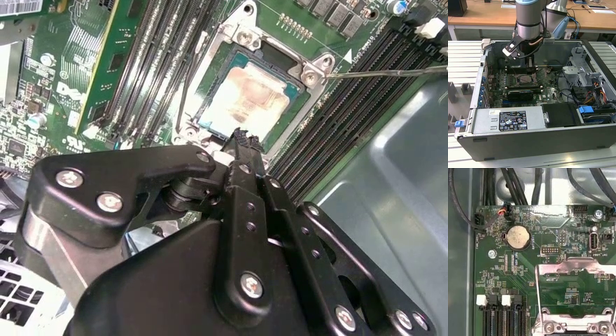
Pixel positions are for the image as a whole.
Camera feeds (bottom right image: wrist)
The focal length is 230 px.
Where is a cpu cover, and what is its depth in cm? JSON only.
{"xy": [579, 265], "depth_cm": 20.1}
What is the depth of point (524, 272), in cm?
20.3
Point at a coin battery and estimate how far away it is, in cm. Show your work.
Position in the image: (517, 238)
Endpoints: (509, 228), (527, 246)
Size in pixels = sqrt((527 - 509)^2 + (246 - 228)^2) = 25 px
Actual size ≈ 2.3 cm
Depth = focal length * actual size / size in pixels = 230 * 2.3 / 25 = 21.2 cm
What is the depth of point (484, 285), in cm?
20.2
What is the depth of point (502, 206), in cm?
18.7
